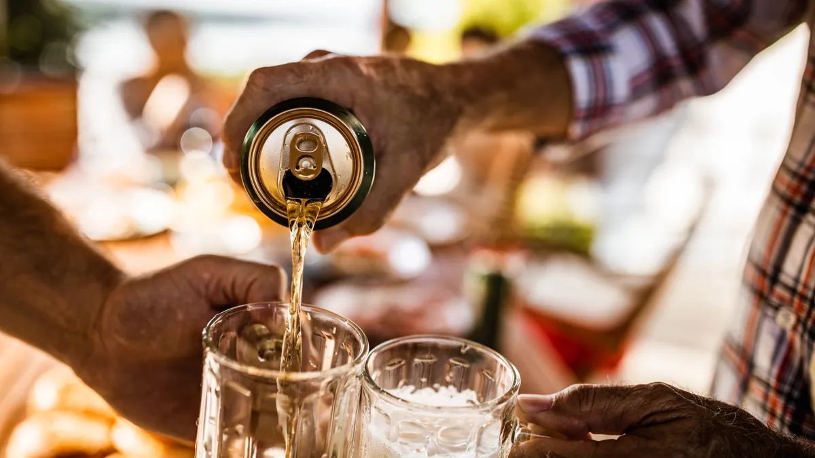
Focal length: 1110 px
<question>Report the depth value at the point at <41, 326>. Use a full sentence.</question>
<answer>In this image, the depth of the point at <41, 326> is roughly 29.3 inches.</answer>
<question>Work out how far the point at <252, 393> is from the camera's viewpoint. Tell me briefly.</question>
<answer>The depth at the point at <252, 393> is 21.5 inches.</answer>
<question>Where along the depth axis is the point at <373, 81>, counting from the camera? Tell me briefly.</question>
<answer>The point at <373, 81> sits 26.2 inches from the camera.</answer>
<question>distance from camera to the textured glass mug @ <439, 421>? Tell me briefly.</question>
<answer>The textured glass mug @ <439, 421> sits 21.8 inches from the camera.</answer>
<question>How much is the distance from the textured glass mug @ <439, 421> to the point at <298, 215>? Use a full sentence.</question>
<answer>The straight-line distance between the textured glass mug @ <439, 421> and the point at <298, 215> is 5.5 inches.</answer>
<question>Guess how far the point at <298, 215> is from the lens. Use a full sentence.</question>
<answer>The camera is separated from the point at <298, 215> by 24.1 inches.</answer>
